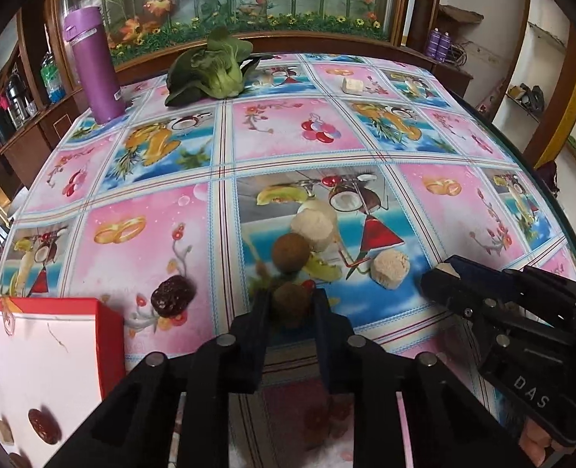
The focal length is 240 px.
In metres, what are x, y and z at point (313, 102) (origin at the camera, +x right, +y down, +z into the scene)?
(0.033, -0.168, 0.267)

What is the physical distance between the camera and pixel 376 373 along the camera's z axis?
6.0 centimetres

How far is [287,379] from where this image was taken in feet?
0.339

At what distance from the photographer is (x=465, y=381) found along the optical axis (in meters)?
0.093

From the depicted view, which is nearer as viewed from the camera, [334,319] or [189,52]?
[334,319]

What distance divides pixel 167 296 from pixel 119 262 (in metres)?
0.062

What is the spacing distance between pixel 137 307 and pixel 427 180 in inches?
10.06

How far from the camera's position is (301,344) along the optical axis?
4.49 inches

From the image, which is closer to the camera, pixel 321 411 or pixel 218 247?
pixel 321 411

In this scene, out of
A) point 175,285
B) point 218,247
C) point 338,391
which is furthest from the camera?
point 218,247

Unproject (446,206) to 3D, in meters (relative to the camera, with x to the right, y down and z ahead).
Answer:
(0.141, -0.026, 0.175)

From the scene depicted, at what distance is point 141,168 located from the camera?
191 millimetres

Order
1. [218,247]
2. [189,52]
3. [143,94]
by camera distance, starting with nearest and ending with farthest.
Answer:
[218,247], [189,52], [143,94]

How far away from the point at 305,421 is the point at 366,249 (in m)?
0.110

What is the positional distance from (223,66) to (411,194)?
260 mm

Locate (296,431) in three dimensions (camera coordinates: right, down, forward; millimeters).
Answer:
(4, 98, 86)

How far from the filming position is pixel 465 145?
249 mm

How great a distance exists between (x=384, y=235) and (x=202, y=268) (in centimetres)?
12.3

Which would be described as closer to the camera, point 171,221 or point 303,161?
point 171,221

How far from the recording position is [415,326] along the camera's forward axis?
0.388 ft

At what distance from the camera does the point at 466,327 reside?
0.377 feet

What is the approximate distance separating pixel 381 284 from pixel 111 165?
0.280 metres

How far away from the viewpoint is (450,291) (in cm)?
10.2
